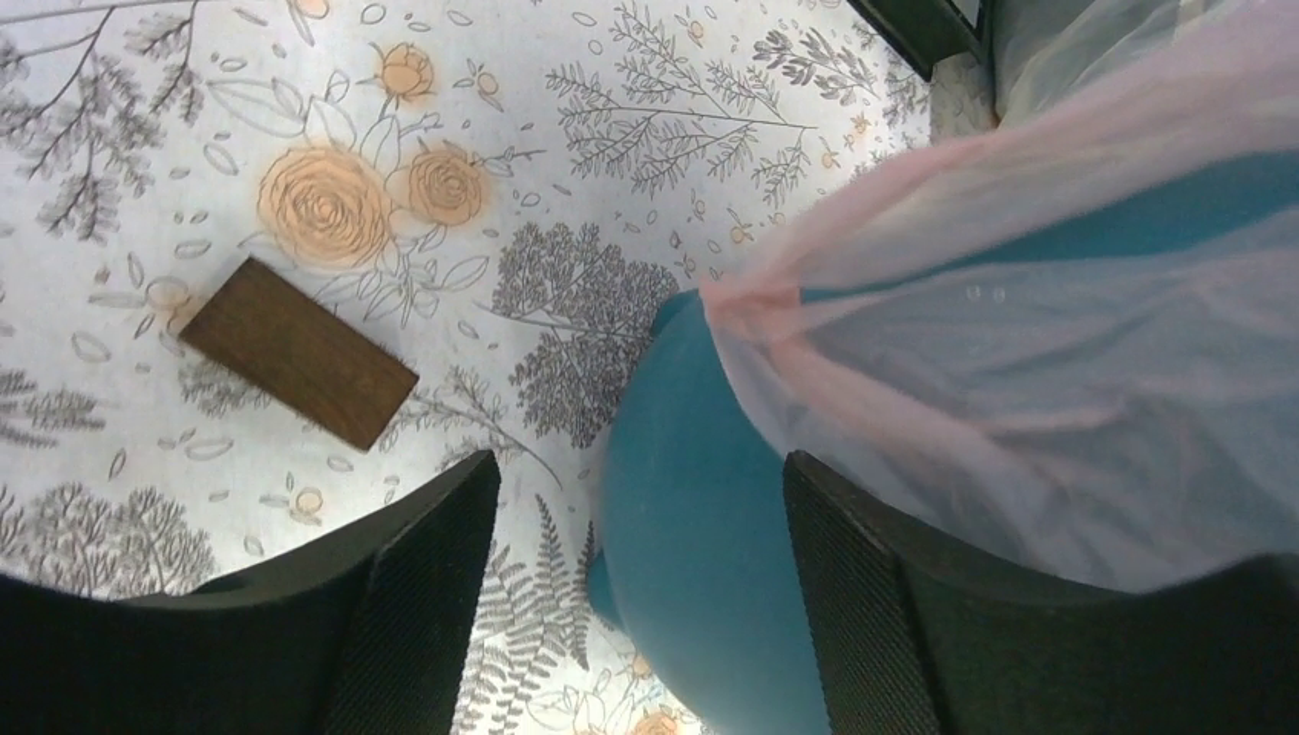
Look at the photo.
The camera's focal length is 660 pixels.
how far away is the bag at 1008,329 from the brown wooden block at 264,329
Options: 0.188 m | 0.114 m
0.188 m
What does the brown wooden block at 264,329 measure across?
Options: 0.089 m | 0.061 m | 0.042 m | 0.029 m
0.029 m
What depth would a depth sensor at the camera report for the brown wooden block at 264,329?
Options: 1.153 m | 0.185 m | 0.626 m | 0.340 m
0.185 m
